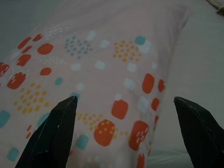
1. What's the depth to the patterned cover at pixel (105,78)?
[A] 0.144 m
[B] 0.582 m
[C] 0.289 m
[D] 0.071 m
C
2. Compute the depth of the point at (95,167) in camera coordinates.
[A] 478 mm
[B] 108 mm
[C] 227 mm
C
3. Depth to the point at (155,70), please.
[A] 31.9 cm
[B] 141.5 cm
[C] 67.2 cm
A
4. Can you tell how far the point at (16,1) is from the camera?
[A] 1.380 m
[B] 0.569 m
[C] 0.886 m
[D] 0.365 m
C
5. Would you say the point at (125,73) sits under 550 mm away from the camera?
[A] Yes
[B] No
A
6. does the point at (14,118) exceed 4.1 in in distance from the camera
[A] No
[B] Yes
B
